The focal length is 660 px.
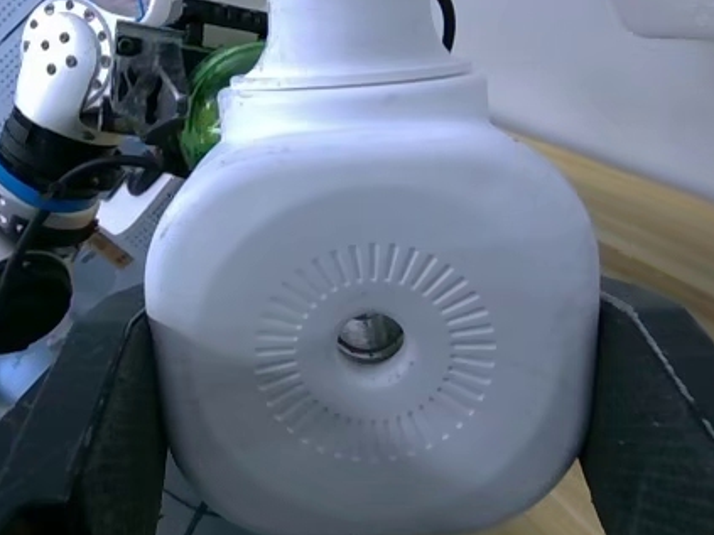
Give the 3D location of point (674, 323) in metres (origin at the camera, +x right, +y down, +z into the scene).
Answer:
(0.038, 0.007, 0.081)

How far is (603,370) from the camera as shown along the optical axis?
88 mm

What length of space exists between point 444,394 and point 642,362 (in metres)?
0.023

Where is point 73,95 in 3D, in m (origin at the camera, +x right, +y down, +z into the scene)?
(-0.139, -0.084, 0.310)

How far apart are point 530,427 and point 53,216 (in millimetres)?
322

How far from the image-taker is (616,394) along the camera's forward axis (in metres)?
0.085

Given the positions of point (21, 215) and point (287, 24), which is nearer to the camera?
point (287, 24)

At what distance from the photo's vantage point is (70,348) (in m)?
0.077

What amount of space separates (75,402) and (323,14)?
0.178 ft

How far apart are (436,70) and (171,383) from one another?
0.052m

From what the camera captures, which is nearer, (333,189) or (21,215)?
(333,189)

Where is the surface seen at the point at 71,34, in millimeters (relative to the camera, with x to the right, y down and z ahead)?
(-138, -113, 303)

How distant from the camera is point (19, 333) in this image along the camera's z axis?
0.367 metres

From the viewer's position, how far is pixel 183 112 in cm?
19.0

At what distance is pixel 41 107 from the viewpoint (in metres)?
0.313

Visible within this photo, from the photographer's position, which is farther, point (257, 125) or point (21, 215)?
point (21, 215)

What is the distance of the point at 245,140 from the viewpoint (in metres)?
0.083

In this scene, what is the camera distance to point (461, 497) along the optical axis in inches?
3.47

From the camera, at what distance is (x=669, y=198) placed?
1.490 ft

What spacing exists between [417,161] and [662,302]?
0.120ft

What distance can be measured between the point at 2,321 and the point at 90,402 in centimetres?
33.1
